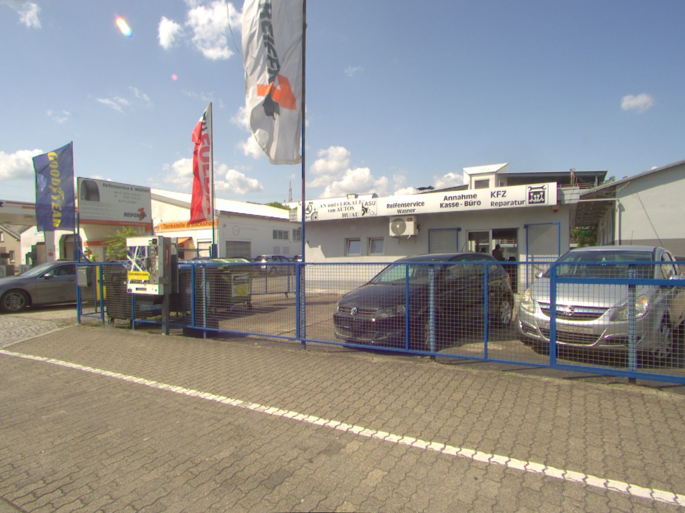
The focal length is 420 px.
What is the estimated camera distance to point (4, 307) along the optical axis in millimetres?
11173

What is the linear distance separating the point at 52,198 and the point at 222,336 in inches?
510

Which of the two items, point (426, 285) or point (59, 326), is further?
point (59, 326)

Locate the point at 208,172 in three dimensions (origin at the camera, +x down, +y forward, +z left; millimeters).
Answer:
(-2440, 12545, 4076)

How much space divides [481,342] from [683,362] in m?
2.46

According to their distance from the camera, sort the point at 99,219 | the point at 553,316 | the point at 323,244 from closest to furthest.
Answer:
the point at 553,316, the point at 99,219, the point at 323,244

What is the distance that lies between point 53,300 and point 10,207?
701 inches

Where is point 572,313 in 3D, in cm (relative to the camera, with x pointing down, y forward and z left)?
(69, 546, -289)

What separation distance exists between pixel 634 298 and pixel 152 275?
7.06 metres

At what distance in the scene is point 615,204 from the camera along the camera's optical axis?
3084 centimetres

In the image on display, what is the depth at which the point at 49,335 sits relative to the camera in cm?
759

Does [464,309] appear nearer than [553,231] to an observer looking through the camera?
Yes

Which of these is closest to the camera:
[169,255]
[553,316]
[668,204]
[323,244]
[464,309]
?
[553,316]

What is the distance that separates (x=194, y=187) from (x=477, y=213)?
9.07 meters

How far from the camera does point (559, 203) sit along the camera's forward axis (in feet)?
42.6

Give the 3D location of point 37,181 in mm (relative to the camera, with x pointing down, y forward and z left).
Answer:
(-2841, 15979, 12031)

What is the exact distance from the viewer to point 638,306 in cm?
437

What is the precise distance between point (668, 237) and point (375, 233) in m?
22.5

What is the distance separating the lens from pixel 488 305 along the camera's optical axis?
5.00 m

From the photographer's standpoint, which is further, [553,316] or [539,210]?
[539,210]

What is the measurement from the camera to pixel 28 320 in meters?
9.50

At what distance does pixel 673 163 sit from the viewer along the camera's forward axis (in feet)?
89.4

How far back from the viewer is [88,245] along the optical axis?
3724 centimetres
